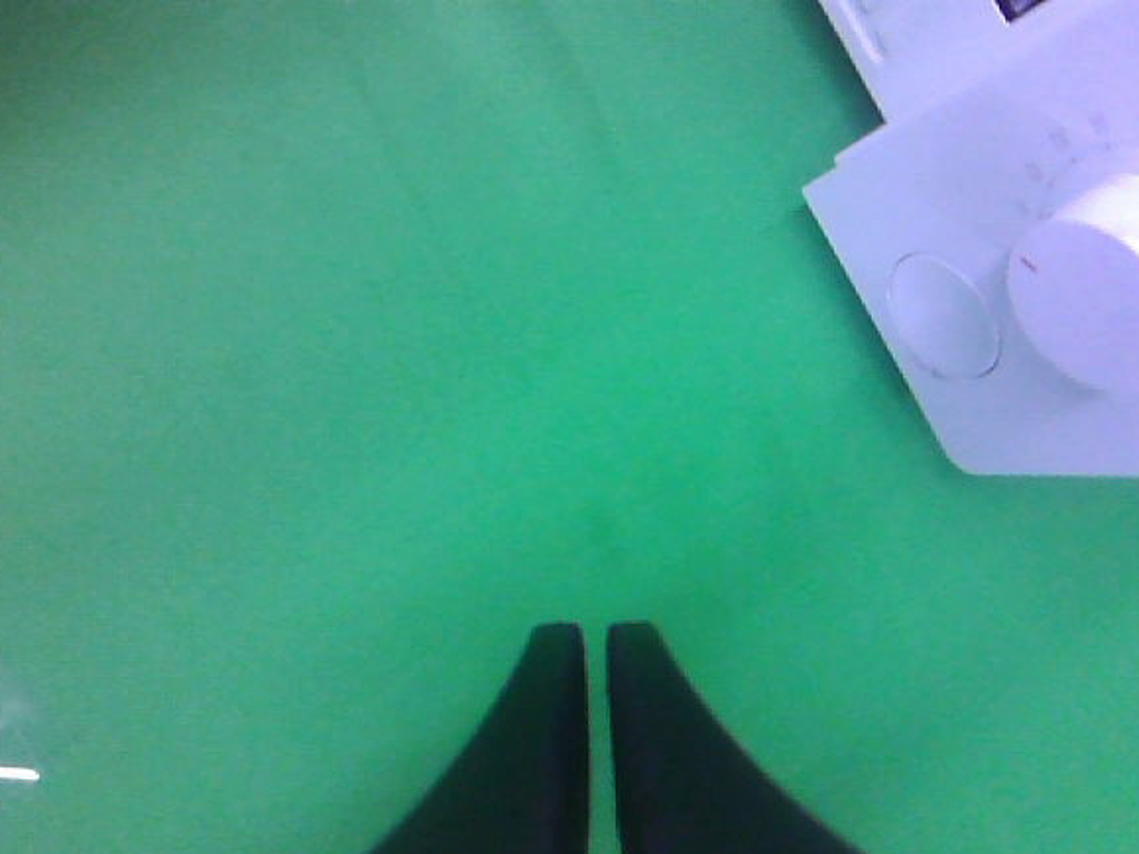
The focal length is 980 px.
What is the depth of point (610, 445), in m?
0.261
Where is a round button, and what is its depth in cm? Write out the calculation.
Location: (943, 315)
Edge pixels: (894, 271), (991, 369)
Size in the image = √((991 − 894)² + (369 − 271)²) = 138 px
Physical size ≈ 3.3 cm
Distance = focal length × physical size ÷ size in the image = 980 × 3.3 ÷ 138 = 23.4 cm
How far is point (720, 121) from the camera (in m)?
0.272
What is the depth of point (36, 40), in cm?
22.3
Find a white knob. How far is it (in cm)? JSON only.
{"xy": [1114, 274], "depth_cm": 17.3}
